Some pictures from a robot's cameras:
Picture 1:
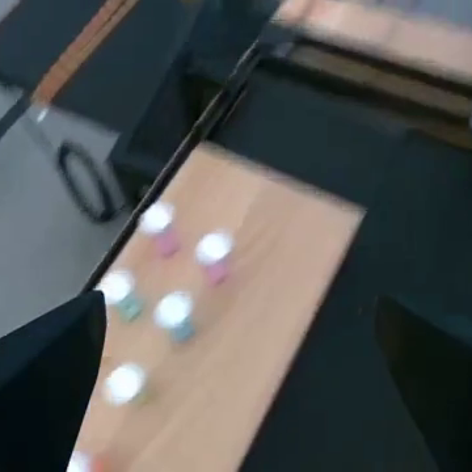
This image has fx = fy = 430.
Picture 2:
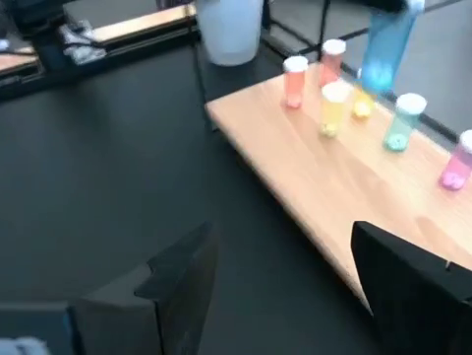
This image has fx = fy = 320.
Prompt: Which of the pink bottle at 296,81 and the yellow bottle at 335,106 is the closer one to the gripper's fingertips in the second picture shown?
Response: the yellow bottle

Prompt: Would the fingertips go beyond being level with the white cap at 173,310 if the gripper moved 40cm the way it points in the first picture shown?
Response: yes

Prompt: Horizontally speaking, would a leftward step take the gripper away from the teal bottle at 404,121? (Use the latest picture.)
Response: yes

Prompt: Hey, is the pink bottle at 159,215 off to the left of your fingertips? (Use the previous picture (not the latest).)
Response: yes

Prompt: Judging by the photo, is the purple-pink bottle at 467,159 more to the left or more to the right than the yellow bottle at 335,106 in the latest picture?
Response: right

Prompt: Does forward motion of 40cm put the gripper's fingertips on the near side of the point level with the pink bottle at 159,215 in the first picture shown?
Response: no

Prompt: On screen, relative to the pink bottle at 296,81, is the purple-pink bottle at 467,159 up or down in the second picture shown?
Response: down

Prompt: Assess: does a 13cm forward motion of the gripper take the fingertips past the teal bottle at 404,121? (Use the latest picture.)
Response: no

